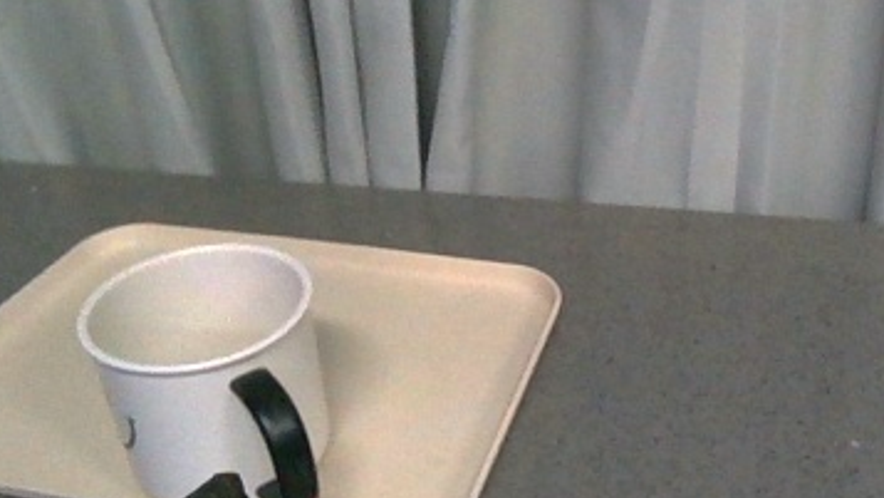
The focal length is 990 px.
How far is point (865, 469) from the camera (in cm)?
45.2
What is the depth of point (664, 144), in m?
0.636
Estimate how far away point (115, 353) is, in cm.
41.6
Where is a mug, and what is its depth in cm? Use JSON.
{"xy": [199, 338], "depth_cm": 47.1}
